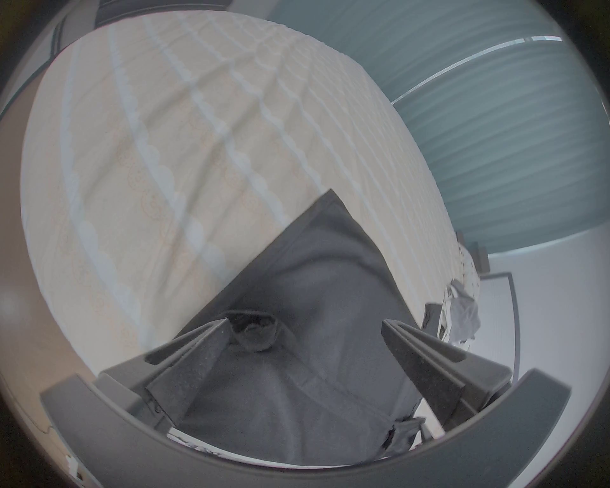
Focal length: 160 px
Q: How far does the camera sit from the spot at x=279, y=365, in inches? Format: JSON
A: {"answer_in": 4.9}
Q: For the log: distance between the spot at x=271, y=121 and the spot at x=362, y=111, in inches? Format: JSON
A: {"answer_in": 14.4}
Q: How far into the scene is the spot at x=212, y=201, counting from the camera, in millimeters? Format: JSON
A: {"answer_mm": 128}
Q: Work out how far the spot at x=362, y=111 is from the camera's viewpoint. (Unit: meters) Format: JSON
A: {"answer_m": 0.378}
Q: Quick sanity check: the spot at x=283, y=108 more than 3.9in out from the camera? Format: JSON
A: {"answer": true}
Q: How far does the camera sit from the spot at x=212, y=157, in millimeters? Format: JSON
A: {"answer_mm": 131}
